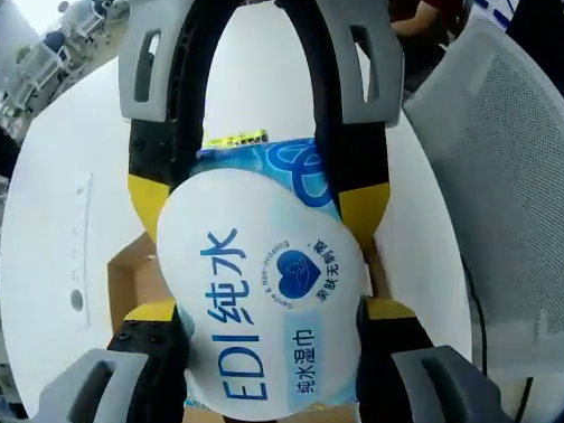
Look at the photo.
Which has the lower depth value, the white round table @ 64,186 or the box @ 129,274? the box
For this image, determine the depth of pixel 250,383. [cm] about 7.3cm
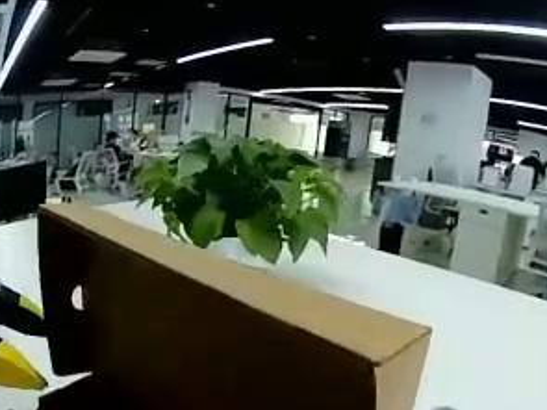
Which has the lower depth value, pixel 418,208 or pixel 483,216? pixel 483,216
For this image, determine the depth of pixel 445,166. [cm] about 512.2cm
